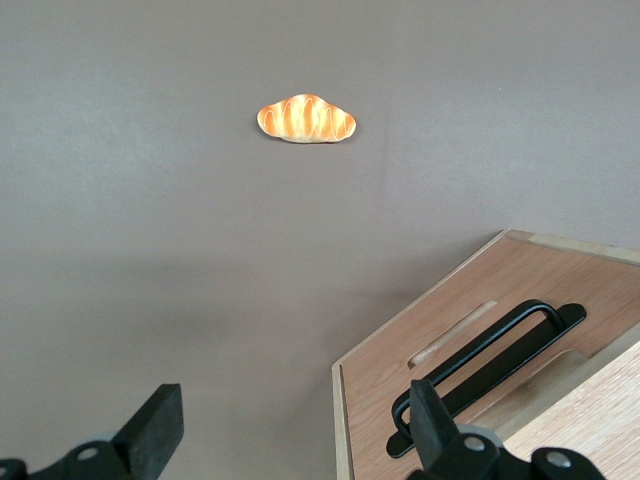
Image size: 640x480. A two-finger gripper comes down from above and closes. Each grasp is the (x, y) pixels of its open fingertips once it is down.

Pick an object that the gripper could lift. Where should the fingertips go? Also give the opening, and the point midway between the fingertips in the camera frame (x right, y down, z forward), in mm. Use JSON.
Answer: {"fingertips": [[307, 90], [307, 150]], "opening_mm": 82, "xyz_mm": [-22, -175, 542]}

